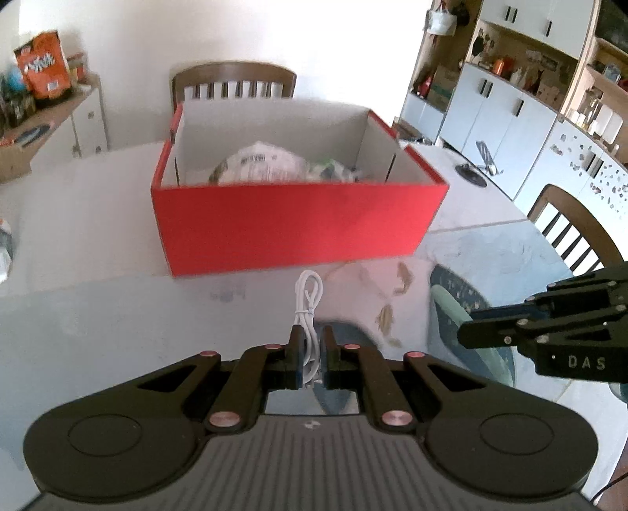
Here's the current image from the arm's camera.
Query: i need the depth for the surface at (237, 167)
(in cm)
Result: Approx. 27.4 cm.
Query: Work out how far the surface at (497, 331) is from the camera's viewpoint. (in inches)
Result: Approx. 5.7 in.
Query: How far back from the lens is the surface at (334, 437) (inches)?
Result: Approx. 2.1 in.
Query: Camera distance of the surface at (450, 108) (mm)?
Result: Approx. 2172 mm.
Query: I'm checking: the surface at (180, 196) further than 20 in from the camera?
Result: No.
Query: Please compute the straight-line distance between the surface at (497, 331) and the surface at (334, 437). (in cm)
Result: Approx. 13.9 cm.
